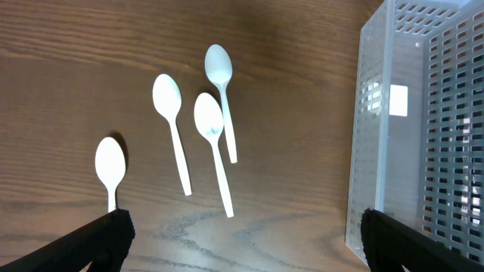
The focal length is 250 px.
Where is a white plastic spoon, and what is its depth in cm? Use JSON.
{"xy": [110, 162], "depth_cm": 32.2}
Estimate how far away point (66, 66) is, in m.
0.332
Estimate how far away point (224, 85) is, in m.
0.342
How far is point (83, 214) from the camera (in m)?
0.316
